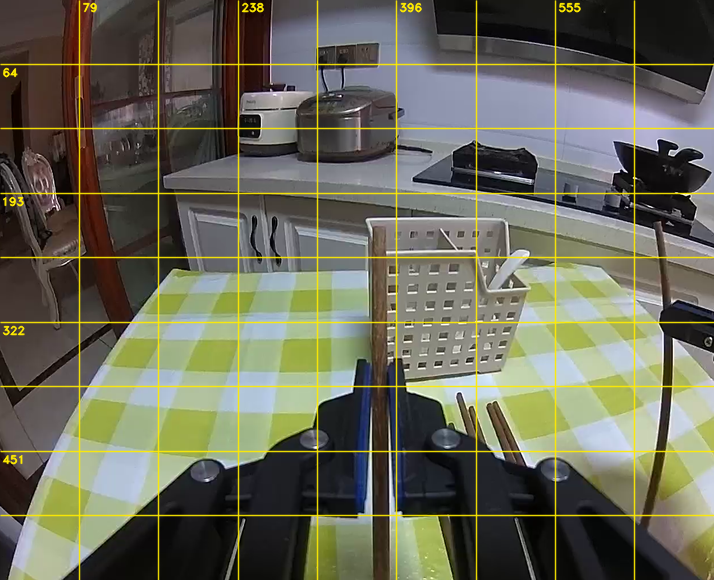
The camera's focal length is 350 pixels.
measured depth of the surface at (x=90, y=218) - 32.9 inches
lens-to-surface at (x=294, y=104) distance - 40.4 inches
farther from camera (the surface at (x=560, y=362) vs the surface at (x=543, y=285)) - The surface at (x=543, y=285)
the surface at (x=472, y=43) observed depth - 33.6 inches
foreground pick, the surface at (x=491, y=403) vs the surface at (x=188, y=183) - The surface at (x=491, y=403)
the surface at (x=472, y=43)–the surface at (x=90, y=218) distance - 50.8 inches
